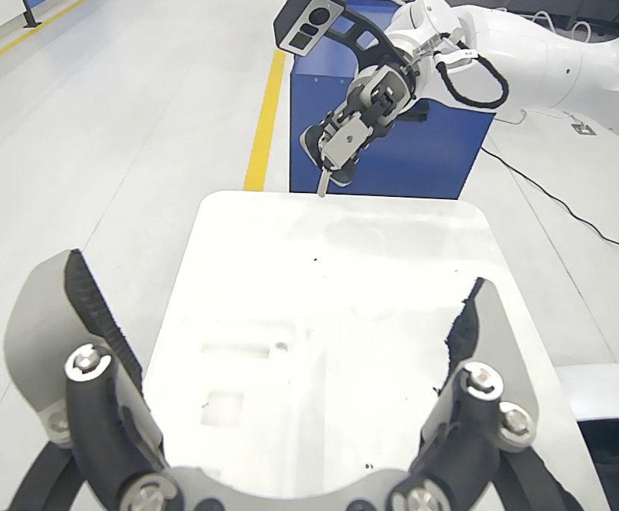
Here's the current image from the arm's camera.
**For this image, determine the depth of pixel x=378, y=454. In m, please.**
about 0.444 meters

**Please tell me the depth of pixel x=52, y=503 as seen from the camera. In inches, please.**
about 2.6 inches

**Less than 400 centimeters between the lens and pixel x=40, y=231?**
yes

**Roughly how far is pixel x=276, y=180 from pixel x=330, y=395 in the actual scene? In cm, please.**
about 142.9 centimeters

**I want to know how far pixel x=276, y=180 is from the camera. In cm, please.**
about 179.2 centimeters

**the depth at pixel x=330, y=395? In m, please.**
about 0.493 meters

